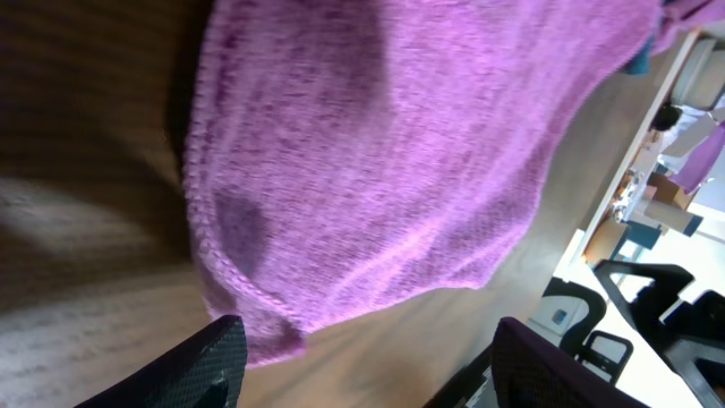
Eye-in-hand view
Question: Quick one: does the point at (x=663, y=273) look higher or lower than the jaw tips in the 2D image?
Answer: higher

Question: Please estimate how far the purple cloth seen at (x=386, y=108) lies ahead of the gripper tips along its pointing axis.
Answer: approximately 0.071 meters

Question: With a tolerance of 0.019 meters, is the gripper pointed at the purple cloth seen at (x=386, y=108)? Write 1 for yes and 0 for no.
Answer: 0

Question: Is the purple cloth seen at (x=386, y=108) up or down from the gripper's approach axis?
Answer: up

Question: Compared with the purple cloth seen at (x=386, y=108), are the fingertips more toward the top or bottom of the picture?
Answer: bottom

